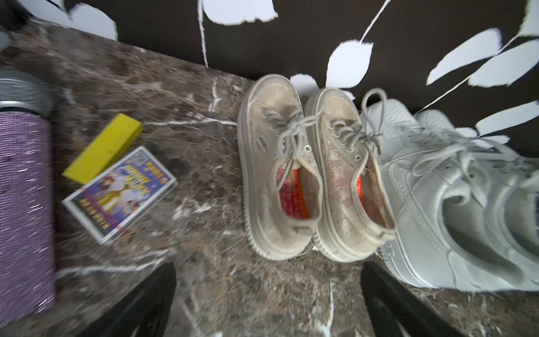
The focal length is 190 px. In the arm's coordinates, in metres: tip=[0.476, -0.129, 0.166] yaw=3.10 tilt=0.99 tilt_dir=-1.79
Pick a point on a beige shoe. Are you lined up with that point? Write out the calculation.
Beige shoe: at (356, 226)
Going straight down, the gripper lands at: (231, 272)
Gap right in the image ≈ 0.119 m
Gap up in the image ≈ 0.039 m
Image right, in the arm's axes = (cos(yaw), sin(yaw)) = (cos(3.10), sin(3.10)) = (-0.999, 0.042)
Image up, in the arm's axes = (-sin(yaw), cos(yaw)) = (-0.042, -0.999)
Move = gap right × image right + gap up × image up = 0.119 × (-0.999, 0.042) + 0.039 × (-0.042, -0.999) = (-0.121, -0.034) m
Target = tip + move = (0.476, -0.129) + (-0.121, -0.034) = (0.355, -0.163) m
Length of the move = √((-0.121)² + (-0.034)²) = 0.126 m
Lined up (within 0.02 m)? 0.126 ≥ 0.02, so no
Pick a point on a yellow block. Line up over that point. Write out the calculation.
Yellow block: at (105, 150)
Going straight down, the gripper lands at: (231, 272)
Gap right in the image ≈ -0.160 m
Gap up in the image ≈ 0.119 m
Image right, in the arm's axes = (cos(yaw), sin(yaw)) = (cos(3.10), sin(3.10)) = (-0.999, 0.042)
Image up, in the arm's axes = (-sin(yaw), cos(yaw)) = (-0.042, -0.999)
Move = gap right × image right + gap up × image up = -0.160 × (-0.999, 0.042) + 0.119 × (-0.042, -0.999) = (0.155, -0.126) m
Target = tip + move = (0.476, -0.129) + (0.155, -0.126) = (0.631, -0.255) m
Length of the move = √(0.155² + (-0.126)²) = 0.200 m
Lined up already (within 0.02 m)? 0.200 ≥ 0.02, so no
